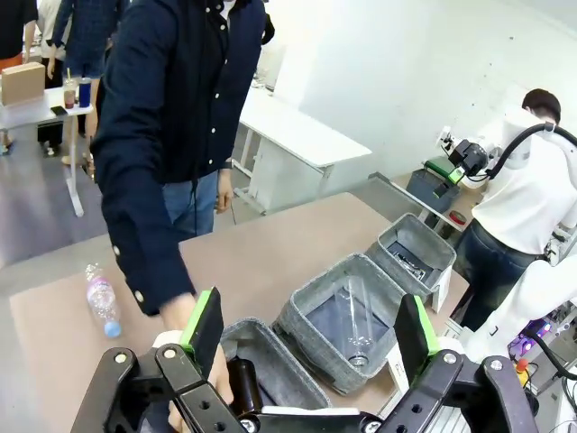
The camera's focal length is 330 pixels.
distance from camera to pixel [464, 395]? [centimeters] 8.6 centimeters
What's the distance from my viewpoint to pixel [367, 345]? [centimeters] 68.9 centimeters
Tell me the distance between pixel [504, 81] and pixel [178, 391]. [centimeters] 366.3 centimeters
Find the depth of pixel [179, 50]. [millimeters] 538 millimeters
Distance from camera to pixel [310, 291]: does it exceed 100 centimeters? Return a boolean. False
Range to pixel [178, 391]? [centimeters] 8.0 centimeters
